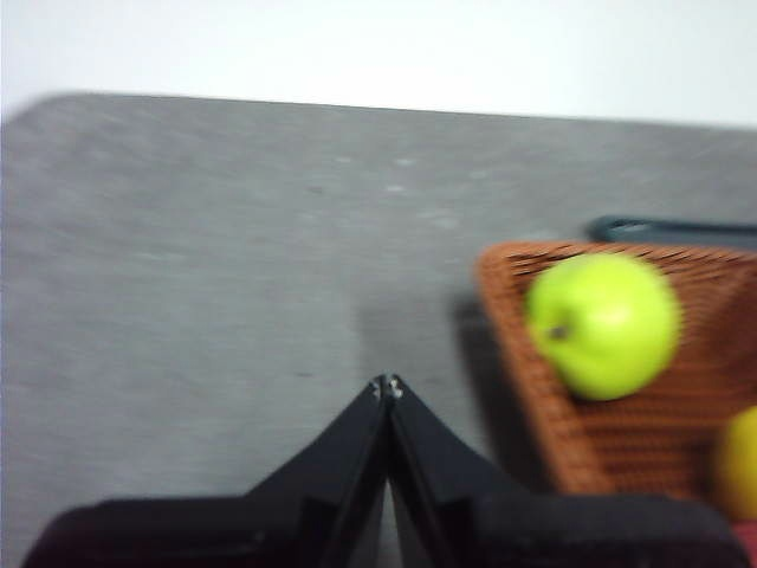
Query: Determine the vertical component, in the gripper camera image, of the lemon's offset from the gripper's pointing line.
Result: 7.5 cm down
Query: To get my fingers lined up with the basket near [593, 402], which way and how far do I move sideways?
Result: 10.9 cm to the right
Query: In this wrist-cam shot, should you move up or down to point straight at the basket?
Result: Down
Query: For alignment with the lemon, what lateral step should the arm take?
Result: 14.6 cm to the right
Query: How much further along its pointing direction must the tool tip go to reach the level of the lemon?
Result: About 6.9 cm
Query: With 7 cm more along my pointing direction, would I still be short of the basket?
Result: Yes
